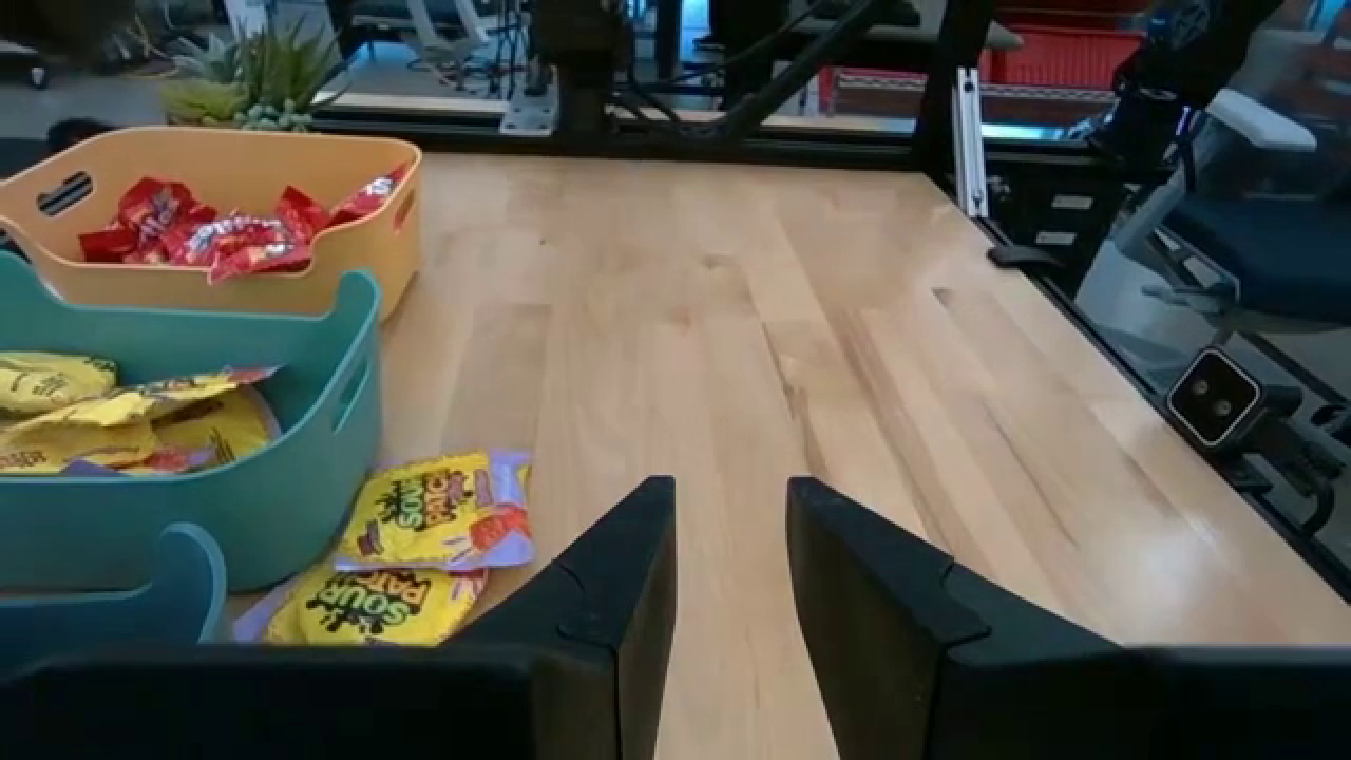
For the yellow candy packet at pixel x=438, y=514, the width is 0.073 meters.
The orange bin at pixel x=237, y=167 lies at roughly 0.460 meters from the camera.
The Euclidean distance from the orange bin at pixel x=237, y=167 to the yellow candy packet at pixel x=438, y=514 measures 0.326 meters.
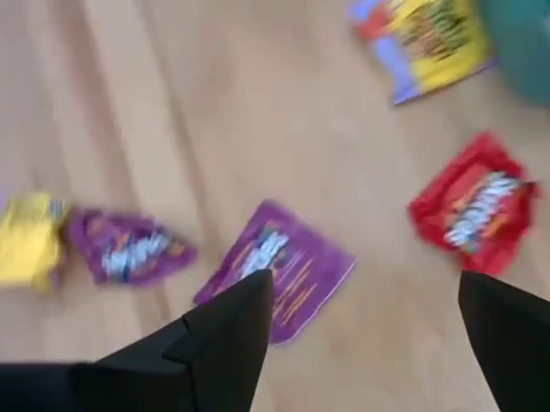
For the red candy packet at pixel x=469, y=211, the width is 0.064 meters.
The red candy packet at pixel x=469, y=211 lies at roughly 0.234 meters from the camera.
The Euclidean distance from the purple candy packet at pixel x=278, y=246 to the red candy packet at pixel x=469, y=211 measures 0.122 meters.
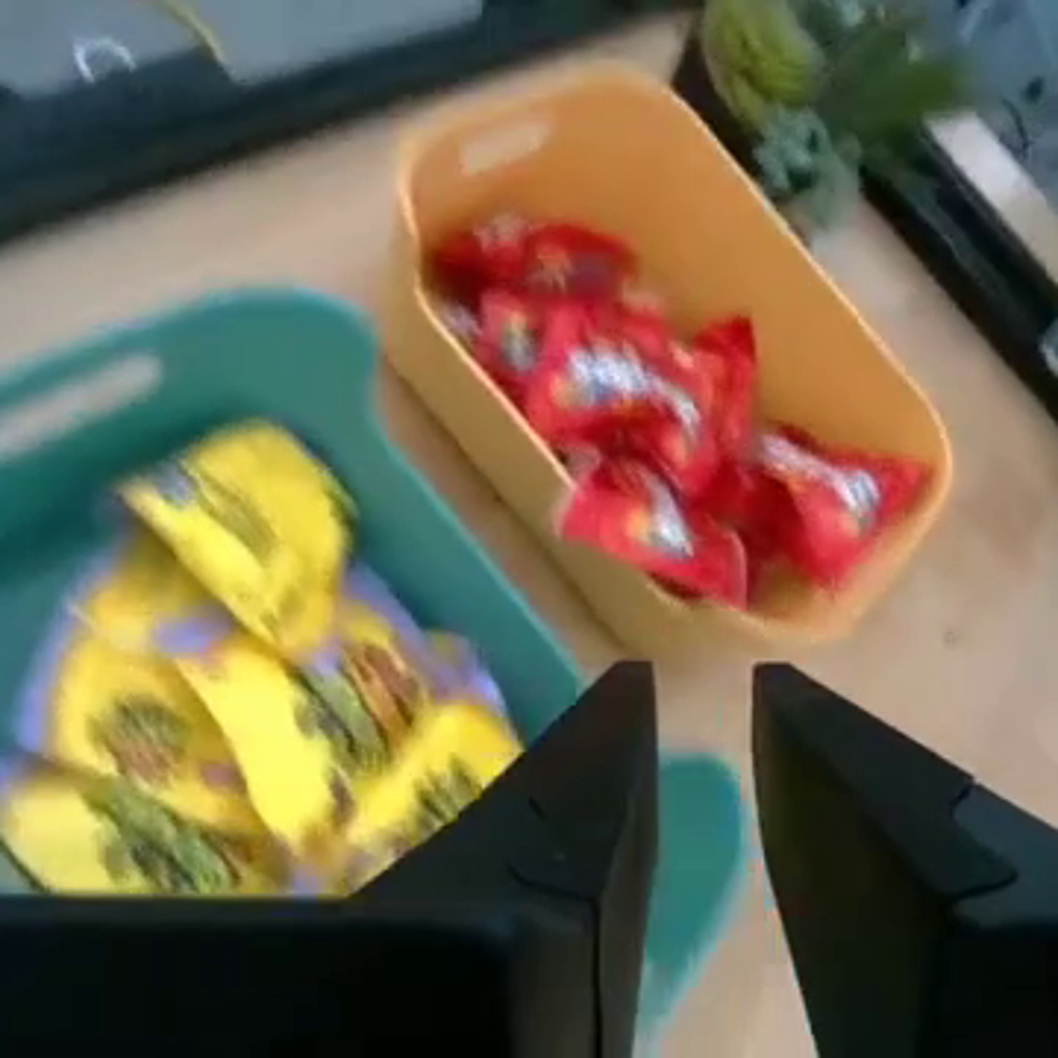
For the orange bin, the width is 0.207 meters.
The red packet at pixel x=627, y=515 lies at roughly 0.298 meters from the camera.
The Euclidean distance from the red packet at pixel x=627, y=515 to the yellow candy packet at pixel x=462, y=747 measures 0.087 meters.
